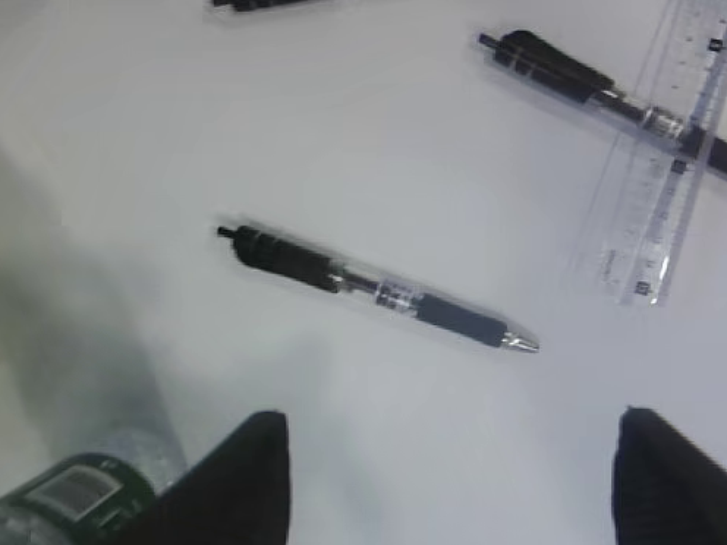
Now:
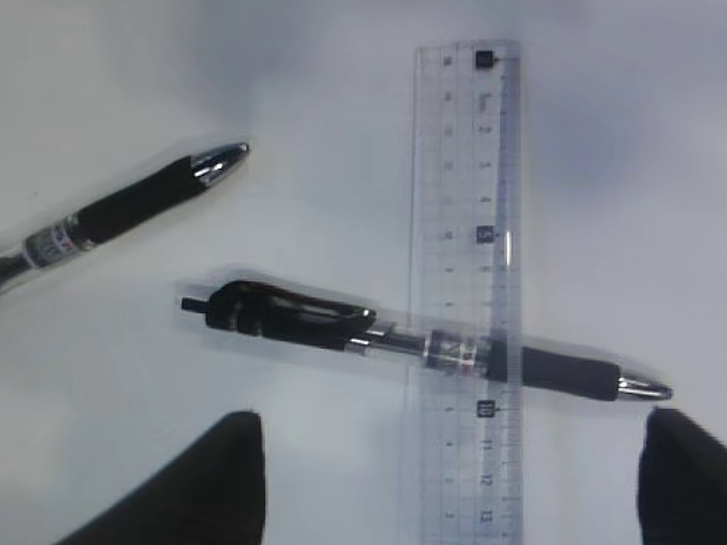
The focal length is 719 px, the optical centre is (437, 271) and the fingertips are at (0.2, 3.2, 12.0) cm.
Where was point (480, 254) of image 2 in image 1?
[707, 58]
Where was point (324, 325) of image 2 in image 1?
[579, 79]
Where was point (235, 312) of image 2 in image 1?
[516, 54]
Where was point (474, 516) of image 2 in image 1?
[648, 237]
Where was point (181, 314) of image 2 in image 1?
[476, 45]
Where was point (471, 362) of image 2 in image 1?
[676, 133]
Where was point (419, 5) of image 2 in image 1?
out of view
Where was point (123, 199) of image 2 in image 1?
out of view
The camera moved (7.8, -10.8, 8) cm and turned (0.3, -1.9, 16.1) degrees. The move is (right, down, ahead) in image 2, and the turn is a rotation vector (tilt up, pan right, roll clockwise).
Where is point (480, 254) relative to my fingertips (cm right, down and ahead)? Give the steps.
In image 1: (707, 58)
Lens distortion: small
Without the rotation = (707, 58) rotated by (-0.3, 1.9, -16.1) degrees = (663, -11)
Disparity in y = -11 - 254 = -265 px
Pixels from centre = -11 - 271 = -282 px
Depth = (focal length * move down - pixels from centre * move ahead) / disparity = (719 * (-10.8) - (-282) * 8) / (-265) = (-7765.2 - (-2256)) / (-265) = -5509.2 / (-265) = 20.8 cm
Right of the camera = (x - centre x) * depth / focal length = (480 - 437) * 20.8 / 719 = 1.2 cm
Down from the camera = (y - centre y) * depth / focal length = (254 - 271) * 20.8 / 719 = -0.5 cm
Offset = (right, down, depth) - fingertips = (1.2, -0.5, 20.8) - (0.2, 3.2, 12.0) = (1.0, -3.7, 8.8) cm
Between the fingers? no
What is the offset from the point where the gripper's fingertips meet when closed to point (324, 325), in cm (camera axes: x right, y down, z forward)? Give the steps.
In image 1: (579, 79)
Lens distortion: small
Without the rotation = (579, 79) rotated by (-0.3, 1.9, -16.1) degrees = (545, 47)
Disparity in y = 47 - 325 = -278 px
Pixels from centre = 47 - 271 = -224 px
Depth = (focal length * move down - pixels from centre * move ahead) / disparity = (719 * (-10.8) - (-224) * 8) / (-278) = (-7765.2 - (-1792)) / (-278) = -5973.2 / (-278) = 21.5 cm
Right of the camera = (x - centre x) * depth / focal length = (324 - 437) * 21.5 / 719 = -3.4 cm
Down from the camera = (y - centre y) * depth / focal length = (325 - 271) * 21.5 / 719 = 1.6 cm
Offset = (right, down, depth) - fingertips = (-3.4, 1.6, 21.5) - (0.2, 3.2, 12.0) = (-3.6, -1.6, 9.5) cm
Between the fingers? no
